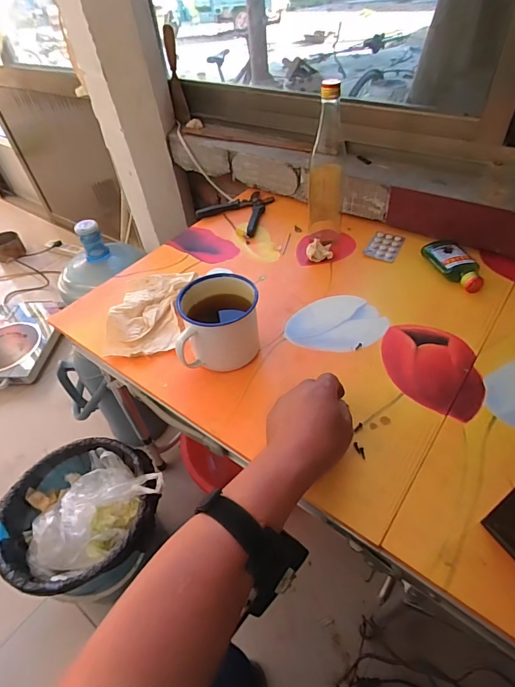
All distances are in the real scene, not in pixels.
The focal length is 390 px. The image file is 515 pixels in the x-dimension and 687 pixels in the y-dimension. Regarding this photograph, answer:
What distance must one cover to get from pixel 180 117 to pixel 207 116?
0.076 metres

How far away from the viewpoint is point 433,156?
707mm

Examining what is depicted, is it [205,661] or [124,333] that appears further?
[124,333]

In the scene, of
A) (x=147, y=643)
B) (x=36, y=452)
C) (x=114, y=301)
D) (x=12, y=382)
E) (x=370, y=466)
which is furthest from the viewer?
(x=12, y=382)

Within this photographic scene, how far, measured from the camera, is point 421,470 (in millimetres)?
430

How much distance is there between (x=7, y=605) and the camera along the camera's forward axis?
939 millimetres

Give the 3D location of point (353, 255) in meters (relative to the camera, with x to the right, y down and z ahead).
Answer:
(0.177, -0.163, 0.730)

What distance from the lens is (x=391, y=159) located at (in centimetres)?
76.1

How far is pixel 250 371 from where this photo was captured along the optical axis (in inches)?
21.33

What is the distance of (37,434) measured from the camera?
114.2 centimetres

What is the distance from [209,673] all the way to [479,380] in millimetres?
421

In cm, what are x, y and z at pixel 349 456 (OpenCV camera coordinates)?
(10.4, 12.8, 44.6)

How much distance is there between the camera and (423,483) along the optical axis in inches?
16.61

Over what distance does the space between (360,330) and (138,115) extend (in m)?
0.752

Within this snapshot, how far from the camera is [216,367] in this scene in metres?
0.543

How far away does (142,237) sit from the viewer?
1170 millimetres

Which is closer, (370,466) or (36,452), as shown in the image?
(370,466)

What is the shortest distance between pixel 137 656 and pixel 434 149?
813mm

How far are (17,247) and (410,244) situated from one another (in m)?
1.732

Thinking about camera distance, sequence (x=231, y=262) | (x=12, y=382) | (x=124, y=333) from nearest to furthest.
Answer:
1. (x=124, y=333)
2. (x=231, y=262)
3. (x=12, y=382)

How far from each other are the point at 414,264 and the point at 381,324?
6.34 inches

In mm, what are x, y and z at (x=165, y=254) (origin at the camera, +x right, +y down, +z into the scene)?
(-181, -176, 778)
